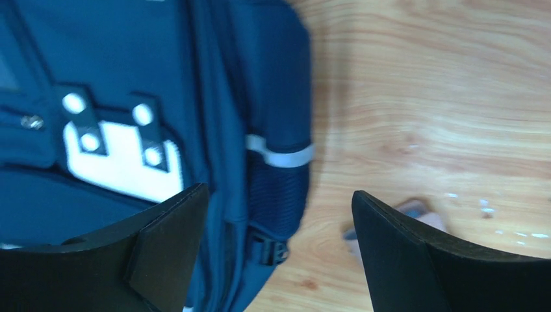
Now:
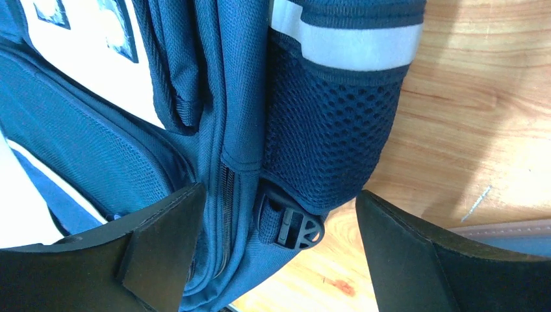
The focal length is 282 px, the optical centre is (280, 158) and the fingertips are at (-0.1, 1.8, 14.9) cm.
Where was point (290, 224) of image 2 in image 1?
[268, 249]
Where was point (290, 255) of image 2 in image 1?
[271, 271]
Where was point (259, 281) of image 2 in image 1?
[253, 296]
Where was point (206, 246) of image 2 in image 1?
[212, 281]
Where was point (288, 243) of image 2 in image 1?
[268, 262]
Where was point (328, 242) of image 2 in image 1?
[292, 255]
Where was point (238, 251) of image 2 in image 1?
[236, 276]
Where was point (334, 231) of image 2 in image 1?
[295, 246]
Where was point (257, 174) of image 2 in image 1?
[246, 222]
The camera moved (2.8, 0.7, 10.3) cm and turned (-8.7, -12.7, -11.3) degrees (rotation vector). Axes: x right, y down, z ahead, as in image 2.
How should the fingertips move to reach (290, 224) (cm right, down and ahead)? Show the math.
In image 1: (268, 249)
Lens distortion: small
Corrected for the turn = (268, 249) rotated by (8.7, 12.7, 11.3) degrees = (317, 206)
Shift in x = 317 - 290 = 27 px
Pixels from centre = 317 - 280 = 37 px
Depth = (focal length × move right - pixels from centre × move ahead) / shift = (282 × 2.8 - 37 × 10.3) / 27 = (789.6 - 381.1) / 27 = 408.5 / 27 = 15.1 cm
Right of the camera = (x - centre x) × depth / focal length = (290 - 280) × 15.1 / 282 = 0.5 cm
Down from the camera = (y - centre y) × depth / focal length = (224 - 158) × 15.1 / 282 = 3.5 cm
From the fingertips = (right, down, depth) - fingertips = (0.5, 3.5, 15.1) - (-0.1, 1.8, 14.9) = (0.6, 1.7, 0.2) cm
Would the fingertips close on that exact spot? maybe
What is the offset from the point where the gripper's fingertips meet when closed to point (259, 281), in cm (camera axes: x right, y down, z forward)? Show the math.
In image 1: (253, 296)
Lens distortion: small
Corrected for the turn = (253, 296) rotated by (8.7, 12.7, 11.3) degrees = (294, 244)
Shift in y = 244 - 281 = -37 px
Pixels from centre = 244 - 158 = 86 px
Depth = (focal length × move down - pixels from centre × move ahead) / shift = (282 × 0.7 - 86 × 10.3) / (-37) = (197.4 - 885.8) / (-37) = -688.4 / (-37) = 18.6 cm
Right of the camera = (x - centre x) × depth / focal length = (259 - 280) × 18.6 / 282 = -1.4 cm
Down from the camera = (y - centre y) × depth / focal length = (281 - 158) × 18.6 / 282 = 8.1 cm
From the fingertips = (right, down, depth) - fingertips = (-1.4, 8.1, 18.6) - (-0.1, 1.8, 14.9) = (-1.3, 6.3, 3.7) cm
Would the fingertips close on that exact spot? no
